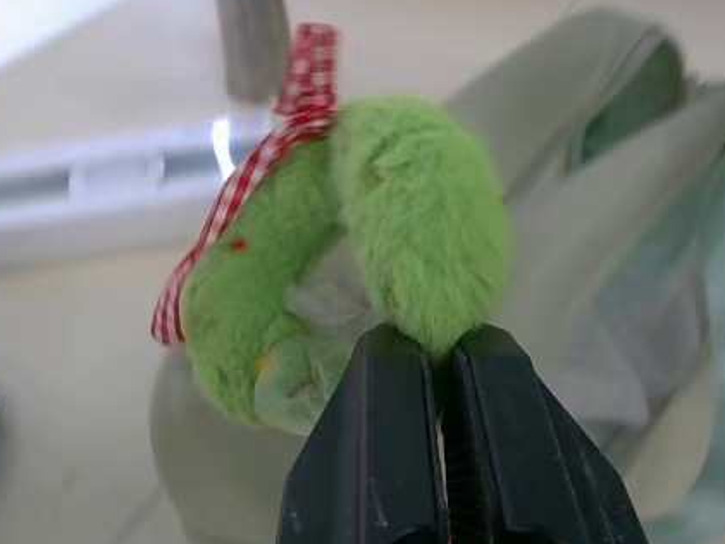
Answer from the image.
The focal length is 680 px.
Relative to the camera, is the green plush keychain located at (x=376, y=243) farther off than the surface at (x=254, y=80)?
No
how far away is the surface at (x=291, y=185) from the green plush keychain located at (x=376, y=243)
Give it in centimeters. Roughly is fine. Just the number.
4
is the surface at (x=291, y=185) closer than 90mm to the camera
No
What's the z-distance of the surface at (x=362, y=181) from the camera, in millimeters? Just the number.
100
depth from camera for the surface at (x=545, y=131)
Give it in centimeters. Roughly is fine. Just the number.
20
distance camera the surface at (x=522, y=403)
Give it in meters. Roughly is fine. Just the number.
0.07
